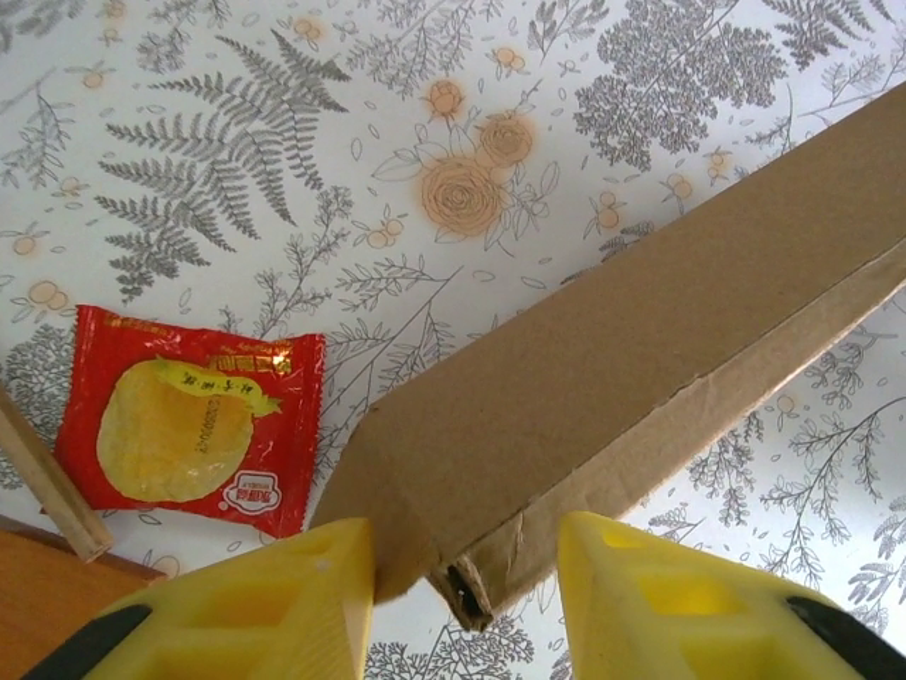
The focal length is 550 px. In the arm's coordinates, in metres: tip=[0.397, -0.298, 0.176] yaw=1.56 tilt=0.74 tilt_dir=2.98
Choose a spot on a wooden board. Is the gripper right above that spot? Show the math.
Wooden board: at (51, 591)
Spot straight below the gripper: (468, 542)
Offset right in the image ≈ -0.137 m
Offset up in the image ≈ -0.022 m
Image right, in the arm's axes = (cos(yaw), sin(yaw)) = (cos(1.56), sin(1.56)) = (0.011, 1.000)
Image up, in the arm's axes = (-sin(yaw), cos(yaw)) = (-1.000, 0.011)
Move = offset right · image right + offset up · image up = -0.137 · (0.011, 1.000) + (-0.022) · (-1.000, 0.011) = (0.020, -0.137) m
Goal = tip + move = (0.397, -0.298) + (0.020, -0.137) = (0.417, -0.435) m
Distance to move = √(0.020² + (-0.137)²) = 0.138 m
Lined up (within 0.02 m)? 0.138 ≥ 0.02, so no
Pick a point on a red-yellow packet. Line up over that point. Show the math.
Red-yellow packet: at (187, 418)
Spot straight below the gripper: (468, 542)
Offset right in the image ≈ -0.096 m
Offset up in the image ≈ 0.041 m
Image right, in the arm's axes = (cos(yaw), sin(yaw)) = (cos(1.56), sin(1.56)) = (0.011, 1.000)
Image up, in the arm's axes = (-sin(yaw), cos(yaw)) = (-1.000, 0.011)
Move = offset right · image right + offset up · image up = -0.096 · (0.011, 1.000) + 0.041 · (-1.000, 0.011) = (-0.042, -0.096) m
Goal = tip + move = (0.397, -0.298) + (-0.042, -0.096) = (0.355, -0.394) m
Distance to move = √((-0.042)² + (-0.096)²) = 0.105 m
Lined up before moving (within 0.02 m)? 0.105 ≥ 0.02, so no
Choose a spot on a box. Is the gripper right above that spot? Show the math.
Box: at (581, 404)
Spot straight below the gripper: (468, 542)
Offset right in the image ≈ 0.024 m
Offset up in the image ≈ 0.025 m
Image right, in the arm's axes = (cos(yaw), sin(yaw)) = (cos(1.56), sin(1.56)) = (0.011, 1.000)
Image up, in the arm's axes = (-sin(yaw), cos(yaw)) = (-1.000, 0.011)
Move = offset right · image right + offset up · image up = 0.024 · (0.011, 1.000) + 0.025 · (-1.000, 0.011) = (-0.025, 0.024) m
Goal = tip + move = (0.397, -0.298) + (-0.025, 0.024) = (0.372, -0.274) m
Distance to move = √((-0.025)² + 0.024²) = 0.035 m
Lined up (within 0.02 m)? 0.035 ≥ 0.02, so no
